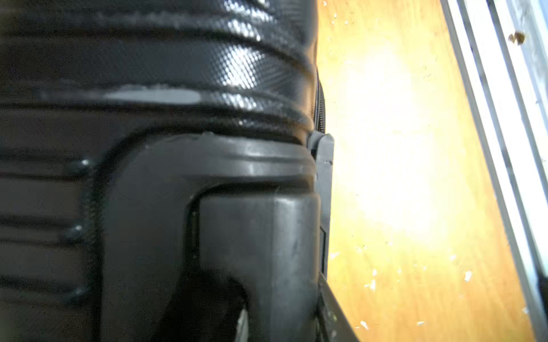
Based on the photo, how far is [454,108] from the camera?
0.238m

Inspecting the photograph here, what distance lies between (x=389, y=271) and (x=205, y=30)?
0.292 metres

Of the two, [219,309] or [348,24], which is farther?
[348,24]

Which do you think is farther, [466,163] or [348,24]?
[348,24]

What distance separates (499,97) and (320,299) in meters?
0.327

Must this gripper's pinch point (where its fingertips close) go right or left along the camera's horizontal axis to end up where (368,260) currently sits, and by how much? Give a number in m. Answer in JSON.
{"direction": "right", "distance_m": 0.117}

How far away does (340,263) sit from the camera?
24.7 cm

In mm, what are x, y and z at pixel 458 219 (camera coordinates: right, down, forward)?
(222, 55, 233)

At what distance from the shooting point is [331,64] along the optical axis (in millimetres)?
258

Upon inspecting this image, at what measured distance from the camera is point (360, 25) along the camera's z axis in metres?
0.255

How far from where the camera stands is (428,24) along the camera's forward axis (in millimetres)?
245

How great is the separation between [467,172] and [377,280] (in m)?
0.166

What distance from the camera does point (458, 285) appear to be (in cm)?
23.0

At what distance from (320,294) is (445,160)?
0.259m

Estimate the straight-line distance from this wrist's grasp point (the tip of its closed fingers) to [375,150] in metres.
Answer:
0.213

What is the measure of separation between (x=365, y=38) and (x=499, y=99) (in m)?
0.175

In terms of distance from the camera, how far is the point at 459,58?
240 millimetres

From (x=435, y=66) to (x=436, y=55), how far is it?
1.4cm

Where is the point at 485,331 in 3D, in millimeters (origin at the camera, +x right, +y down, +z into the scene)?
(247, 178, 225)

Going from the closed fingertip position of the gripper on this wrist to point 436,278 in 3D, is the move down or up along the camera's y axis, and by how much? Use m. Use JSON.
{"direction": "down", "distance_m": 0.073}

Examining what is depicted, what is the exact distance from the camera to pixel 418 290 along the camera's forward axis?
0.772ft

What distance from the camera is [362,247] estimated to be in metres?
0.245

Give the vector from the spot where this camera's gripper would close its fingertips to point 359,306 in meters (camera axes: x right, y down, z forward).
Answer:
(0.105, 0.111, 0.147)

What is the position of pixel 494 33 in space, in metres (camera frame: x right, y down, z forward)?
(0.270, -0.160, 0.237)
